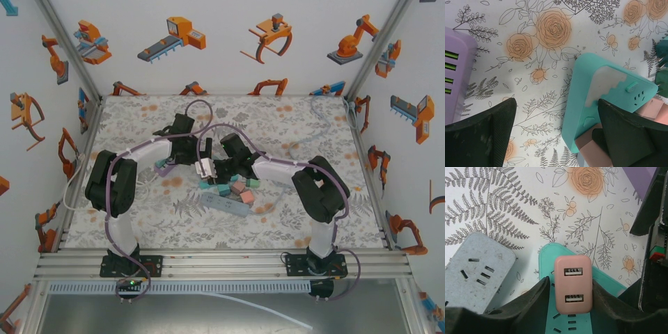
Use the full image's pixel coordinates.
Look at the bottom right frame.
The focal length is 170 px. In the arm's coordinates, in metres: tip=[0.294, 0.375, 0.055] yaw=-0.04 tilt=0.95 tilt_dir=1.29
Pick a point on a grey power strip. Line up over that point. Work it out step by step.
Grey power strip: at (473, 274)
Spot straight below the gripper: (568, 282)
Offset right in the image ≈ -0.078 m
Offset up in the image ≈ 0.006 m
Image right, in the arm's axes = (cos(yaw), sin(yaw)) = (cos(-0.04), sin(-0.04)) = (0.999, -0.040)
Image up, in the arm's axes = (-sin(yaw), cos(yaw)) = (0.040, 0.999)
Move = offset right * image right + offset up * image up = -0.078 * (0.999, -0.040) + 0.006 * (0.040, 0.999) = (-0.078, 0.009) m
Goal = tip + move = (0.294, 0.375) + (-0.078, 0.009) = (0.216, 0.384) m
Length of the move = sqrt((-0.078)^2 + 0.009^2) = 0.079 m
Lined up before moving (within 0.02 m)? 0.079 >= 0.02, so no
